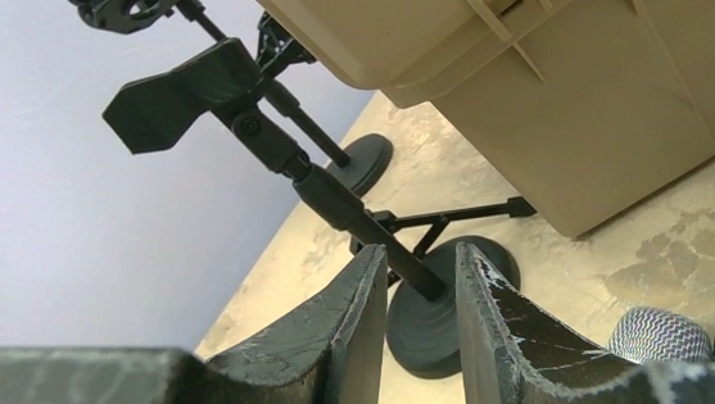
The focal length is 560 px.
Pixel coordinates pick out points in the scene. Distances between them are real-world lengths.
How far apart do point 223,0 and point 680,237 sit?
662 mm

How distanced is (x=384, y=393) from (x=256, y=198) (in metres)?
0.441

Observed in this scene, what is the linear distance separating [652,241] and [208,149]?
0.582 m

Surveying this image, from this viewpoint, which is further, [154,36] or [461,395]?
[154,36]

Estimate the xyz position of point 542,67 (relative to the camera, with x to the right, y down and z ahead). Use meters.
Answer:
(0.091, -0.066, 0.265)

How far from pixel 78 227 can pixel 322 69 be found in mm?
389

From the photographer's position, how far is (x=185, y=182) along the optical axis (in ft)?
2.417

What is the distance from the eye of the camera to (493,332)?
0.093 metres

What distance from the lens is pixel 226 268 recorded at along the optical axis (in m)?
0.761

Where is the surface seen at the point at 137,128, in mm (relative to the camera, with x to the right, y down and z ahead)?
(-111, -37, 297)

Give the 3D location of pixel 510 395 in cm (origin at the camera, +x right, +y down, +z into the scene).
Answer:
(2.0, 2.5, 7.0)

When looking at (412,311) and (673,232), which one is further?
(412,311)

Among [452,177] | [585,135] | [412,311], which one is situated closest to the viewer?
[585,135]

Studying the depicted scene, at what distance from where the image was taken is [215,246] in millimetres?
754

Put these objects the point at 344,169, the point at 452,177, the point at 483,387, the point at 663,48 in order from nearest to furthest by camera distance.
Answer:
the point at 483,387
the point at 663,48
the point at 452,177
the point at 344,169

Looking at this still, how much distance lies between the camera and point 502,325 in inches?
3.72

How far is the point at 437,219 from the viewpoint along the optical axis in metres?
0.423

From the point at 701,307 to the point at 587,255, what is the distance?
0.083 metres

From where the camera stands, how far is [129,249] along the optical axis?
702mm

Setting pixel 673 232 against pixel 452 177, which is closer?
pixel 673 232

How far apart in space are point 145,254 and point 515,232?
0.485 metres

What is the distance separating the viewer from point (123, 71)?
27.68 inches

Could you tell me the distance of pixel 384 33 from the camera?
7.93 inches
